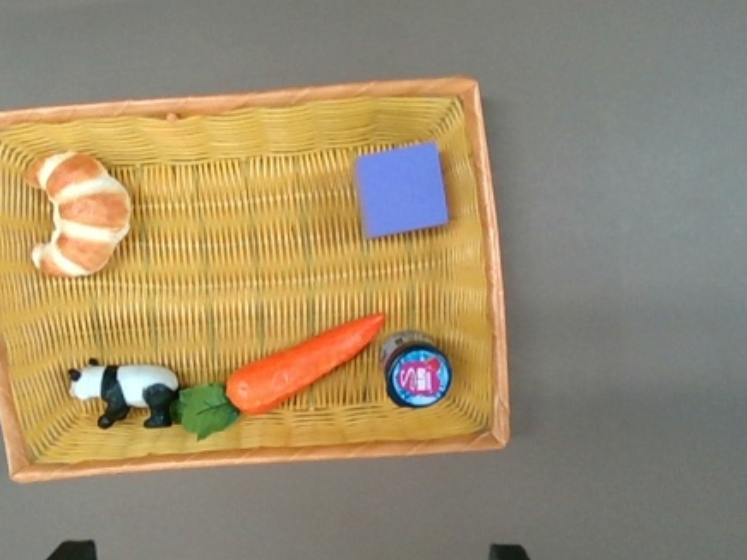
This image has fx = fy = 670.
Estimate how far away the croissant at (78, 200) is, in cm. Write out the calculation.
Actual span ≈ 9.4 cm
Edges: (77, 152), (82, 274)
Span in the image = √((82 − 77)² + (274 − 152)²) = 122 px
Distance from the camera = focal length × actual span ÷ span in the image = 670 × 9.4 ÷ 122 = 51.6 cm
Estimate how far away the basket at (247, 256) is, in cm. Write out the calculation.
Actual span ≈ 27.6 cm
Edges: (220, 97), (248, 462)
Span in the image = √((248 − 220)² + (462 − 97)²) = 366 px
Distance from the camera = focal length × actual span ÷ span in the image = 670 × 27.6 ÷ 366 = 50.5 cm
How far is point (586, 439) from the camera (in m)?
0.580
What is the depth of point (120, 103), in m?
0.487
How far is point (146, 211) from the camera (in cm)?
55.3
